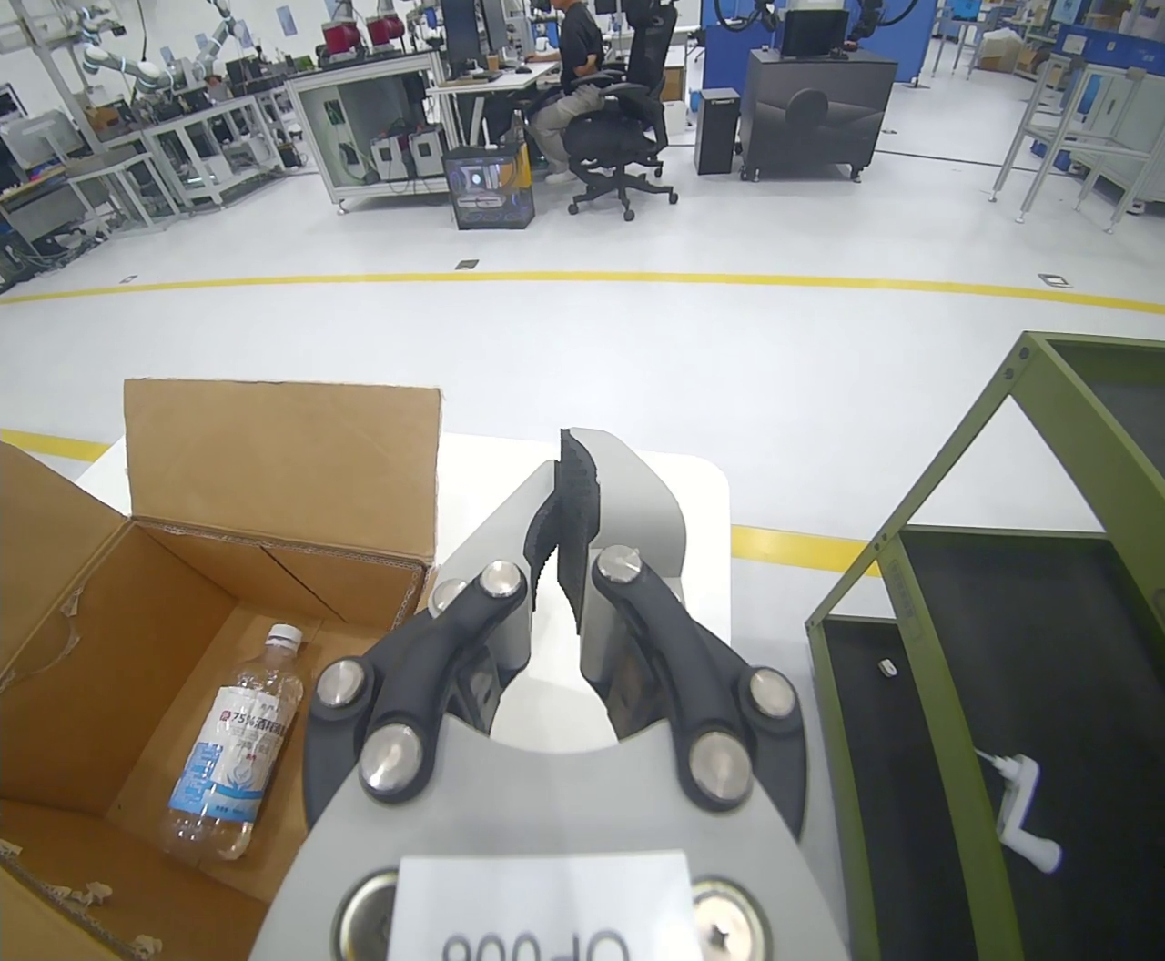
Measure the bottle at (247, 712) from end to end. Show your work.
Real size ≈ 19.7 cm
Endpoints: (194, 861), (280, 624)
Size in pixels = sqrt((280 - 194)^2 + (861 - 624)^2) = 252 px
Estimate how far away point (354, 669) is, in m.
0.07
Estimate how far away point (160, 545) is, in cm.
38.7
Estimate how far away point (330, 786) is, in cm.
5.8
